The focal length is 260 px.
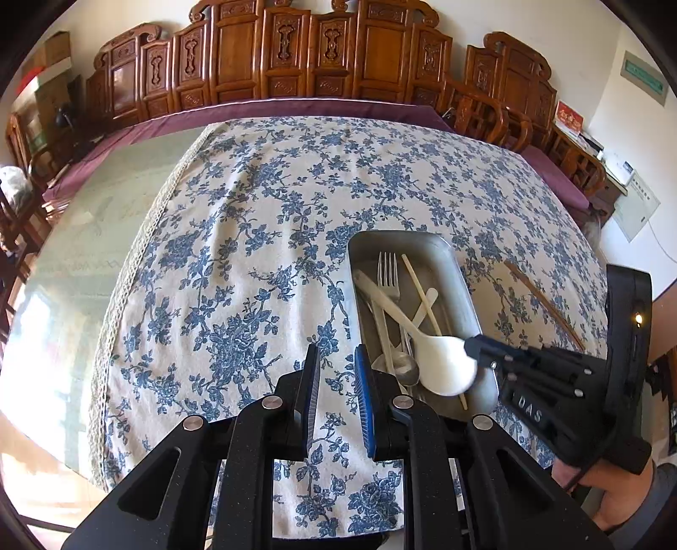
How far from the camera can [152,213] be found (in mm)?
345

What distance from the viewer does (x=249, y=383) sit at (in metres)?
0.228

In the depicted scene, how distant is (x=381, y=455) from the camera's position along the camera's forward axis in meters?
0.063

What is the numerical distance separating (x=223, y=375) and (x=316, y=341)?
102mm

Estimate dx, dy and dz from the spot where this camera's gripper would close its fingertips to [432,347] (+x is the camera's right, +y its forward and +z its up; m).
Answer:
(0.092, 0.106, -0.023)

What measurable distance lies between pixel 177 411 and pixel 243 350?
0.098m

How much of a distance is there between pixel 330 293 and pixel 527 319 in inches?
10.95

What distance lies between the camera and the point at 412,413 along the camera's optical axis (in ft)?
0.236

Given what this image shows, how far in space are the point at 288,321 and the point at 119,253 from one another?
1.002 ft

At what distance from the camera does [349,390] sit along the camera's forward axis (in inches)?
9.27

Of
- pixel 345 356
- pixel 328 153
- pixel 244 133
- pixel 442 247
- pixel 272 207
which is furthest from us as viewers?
pixel 244 133

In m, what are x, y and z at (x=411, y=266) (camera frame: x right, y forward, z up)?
(0.092, 0.315, 0.026)

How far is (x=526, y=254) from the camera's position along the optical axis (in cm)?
36.8

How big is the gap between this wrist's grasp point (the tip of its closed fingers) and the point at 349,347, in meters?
0.132

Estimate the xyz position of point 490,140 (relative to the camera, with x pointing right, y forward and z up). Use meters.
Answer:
(0.548, 0.710, 0.531)

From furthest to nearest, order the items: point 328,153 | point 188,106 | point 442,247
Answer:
point 188,106 > point 328,153 > point 442,247

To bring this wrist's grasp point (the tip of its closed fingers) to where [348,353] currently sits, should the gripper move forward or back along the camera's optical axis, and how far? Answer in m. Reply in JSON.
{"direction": "forward", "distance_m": 0.126}

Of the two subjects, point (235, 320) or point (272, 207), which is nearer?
point (235, 320)

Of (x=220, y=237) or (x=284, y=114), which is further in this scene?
(x=284, y=114)

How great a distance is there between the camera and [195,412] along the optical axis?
0.206m

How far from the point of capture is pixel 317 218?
357 mm

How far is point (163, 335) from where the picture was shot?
244mm

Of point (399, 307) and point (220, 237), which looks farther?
point (220, 237)

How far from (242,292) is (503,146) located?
97.5 centimetres

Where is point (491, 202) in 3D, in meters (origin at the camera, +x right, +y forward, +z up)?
(0.305, 0.435, 0.171)

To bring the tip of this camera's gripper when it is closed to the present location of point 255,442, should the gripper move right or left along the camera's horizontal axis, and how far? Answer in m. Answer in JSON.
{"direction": "left", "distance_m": 0.023}

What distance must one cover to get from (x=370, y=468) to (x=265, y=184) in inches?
16.43
